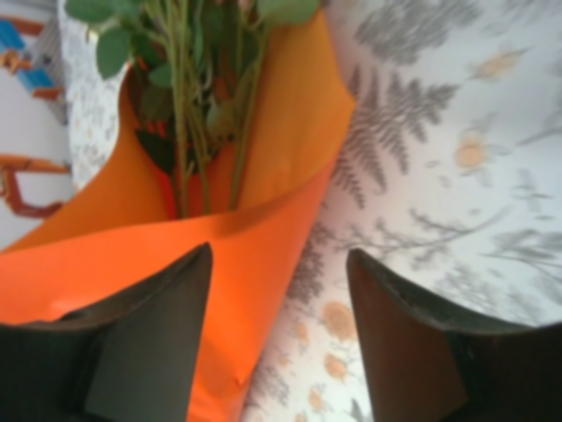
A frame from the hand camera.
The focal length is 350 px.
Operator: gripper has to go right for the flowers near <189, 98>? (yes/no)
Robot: no
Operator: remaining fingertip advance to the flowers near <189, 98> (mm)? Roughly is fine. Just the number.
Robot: 145
